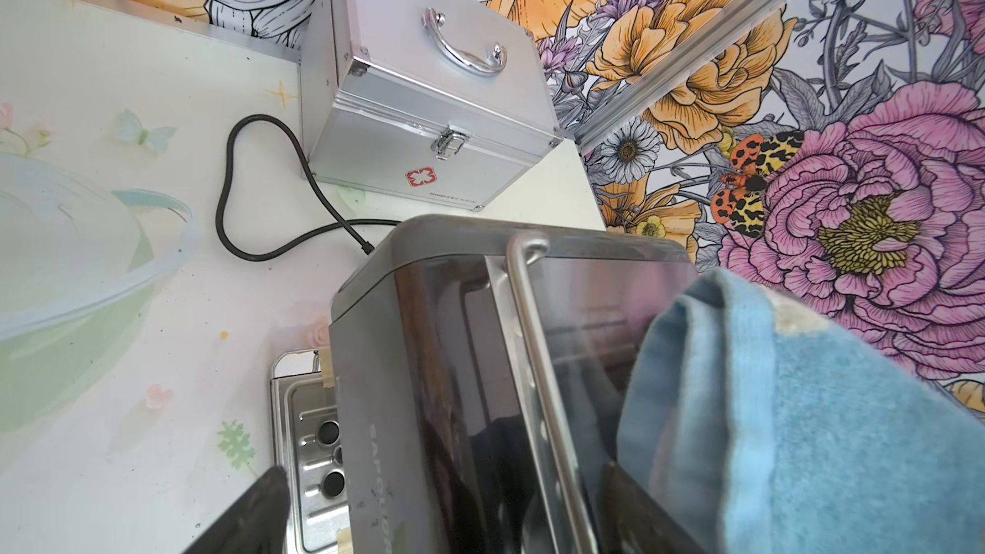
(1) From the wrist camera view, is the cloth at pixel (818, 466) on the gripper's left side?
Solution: No.
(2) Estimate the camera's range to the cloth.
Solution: 0.10 m.
